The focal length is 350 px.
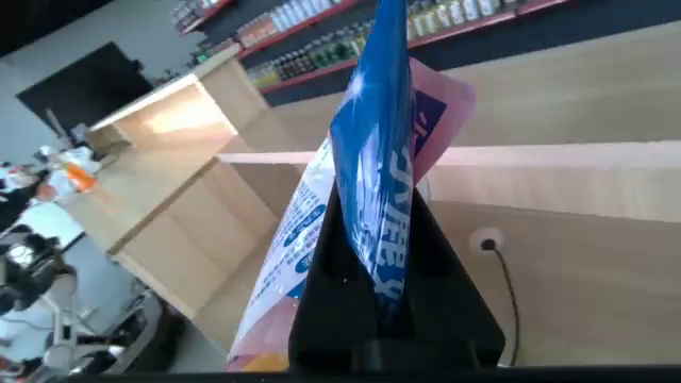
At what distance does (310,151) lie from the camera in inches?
23.65

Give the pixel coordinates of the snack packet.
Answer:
(372, 181)
